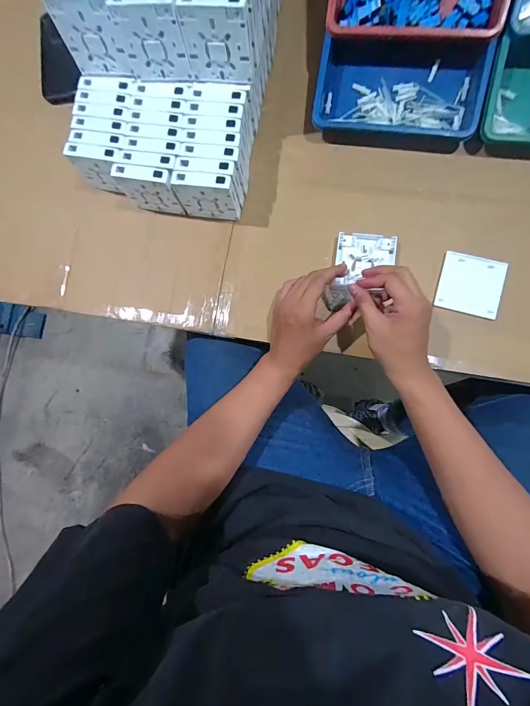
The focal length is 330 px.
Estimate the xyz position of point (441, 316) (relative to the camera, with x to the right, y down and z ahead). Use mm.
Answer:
(312, -64, 580)

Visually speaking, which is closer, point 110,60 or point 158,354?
point 110,60

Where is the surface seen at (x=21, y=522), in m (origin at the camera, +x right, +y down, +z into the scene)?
(-0.935, 0.653, 1.260)

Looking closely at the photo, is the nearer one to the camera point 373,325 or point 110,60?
point 373,325

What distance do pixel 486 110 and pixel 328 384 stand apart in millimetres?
965

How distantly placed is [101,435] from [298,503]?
1123mm

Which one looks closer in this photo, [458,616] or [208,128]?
[458,616]

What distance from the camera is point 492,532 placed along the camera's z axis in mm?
342

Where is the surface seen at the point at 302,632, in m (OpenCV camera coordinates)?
(0.025, 0.182, 0.214)

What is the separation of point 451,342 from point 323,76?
1.547ft

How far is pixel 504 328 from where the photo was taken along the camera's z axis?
527 millimetres

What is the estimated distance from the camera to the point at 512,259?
19.65 inches

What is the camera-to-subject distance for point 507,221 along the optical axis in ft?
1.615

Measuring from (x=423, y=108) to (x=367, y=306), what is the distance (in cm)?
34.8

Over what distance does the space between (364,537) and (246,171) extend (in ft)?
1.760

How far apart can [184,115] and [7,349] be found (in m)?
1.334

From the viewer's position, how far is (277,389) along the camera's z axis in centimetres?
44.5

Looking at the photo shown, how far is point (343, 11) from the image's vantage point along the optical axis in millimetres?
476

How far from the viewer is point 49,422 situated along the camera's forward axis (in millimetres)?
1238

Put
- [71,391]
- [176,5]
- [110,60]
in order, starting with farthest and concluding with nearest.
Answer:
[71,391] → [110,60] → [176,5]

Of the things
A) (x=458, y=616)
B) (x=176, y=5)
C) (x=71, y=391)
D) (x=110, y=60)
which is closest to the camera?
(x=458, y=616)

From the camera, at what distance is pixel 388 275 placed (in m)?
0.407

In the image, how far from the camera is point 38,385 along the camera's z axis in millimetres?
1329
